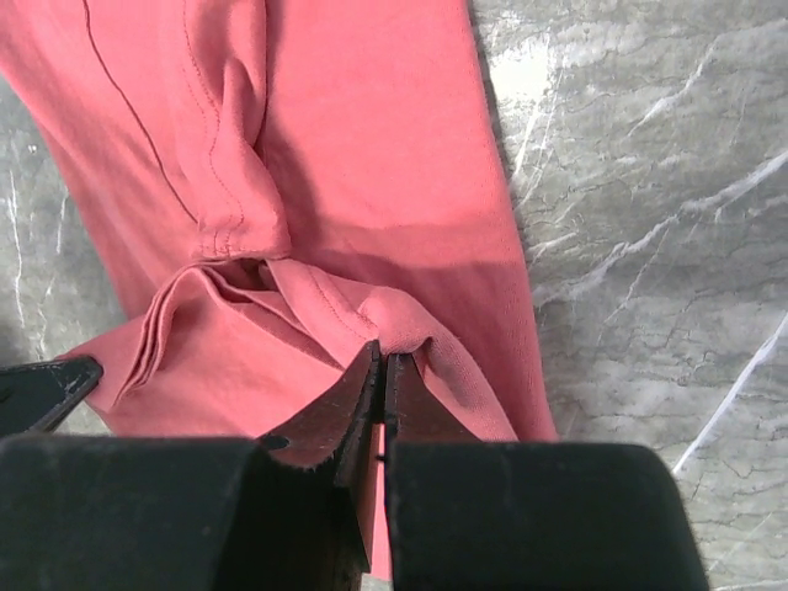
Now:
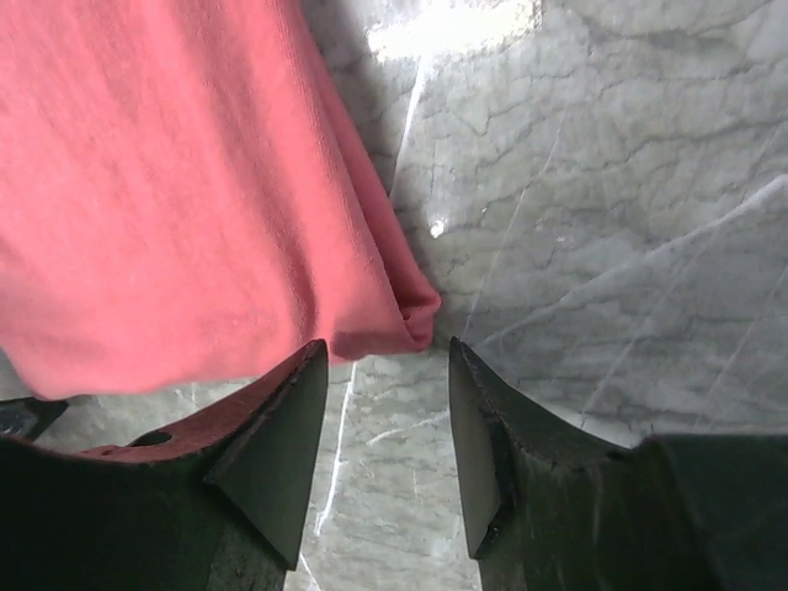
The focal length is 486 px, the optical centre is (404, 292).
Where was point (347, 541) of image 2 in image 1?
out of view
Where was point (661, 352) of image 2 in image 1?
out of view
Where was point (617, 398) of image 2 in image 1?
out of view
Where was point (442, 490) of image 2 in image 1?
out of view
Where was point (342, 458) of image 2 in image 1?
out of view
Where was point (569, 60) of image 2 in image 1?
out of view
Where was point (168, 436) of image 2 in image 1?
on the gripper
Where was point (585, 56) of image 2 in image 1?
out of view
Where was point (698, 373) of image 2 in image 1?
out of view
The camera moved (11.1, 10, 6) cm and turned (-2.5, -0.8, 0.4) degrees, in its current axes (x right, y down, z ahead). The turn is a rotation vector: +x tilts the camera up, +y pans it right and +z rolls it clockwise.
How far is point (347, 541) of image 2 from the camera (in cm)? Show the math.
Same point in image 1: out of view, so can't triangulate
Depth by eye ≈ 22.0 cm
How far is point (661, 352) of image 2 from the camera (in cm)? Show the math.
Same point in image 1: out of view, so can't triangulate
Depth by eye ≈ 12.4 cm
